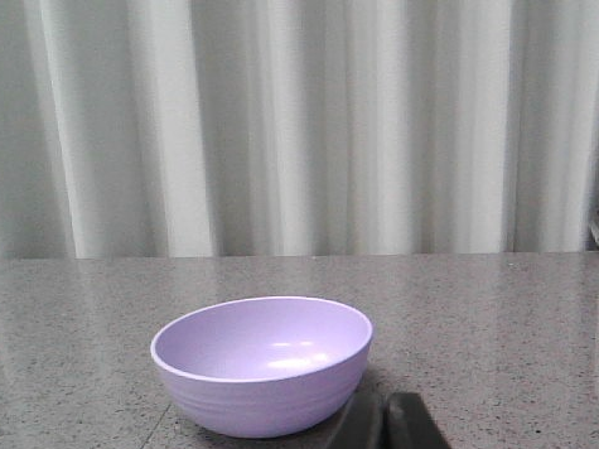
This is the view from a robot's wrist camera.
tool tip to the lilac bowl located at column 251, row 366, distance please
0.335 meters
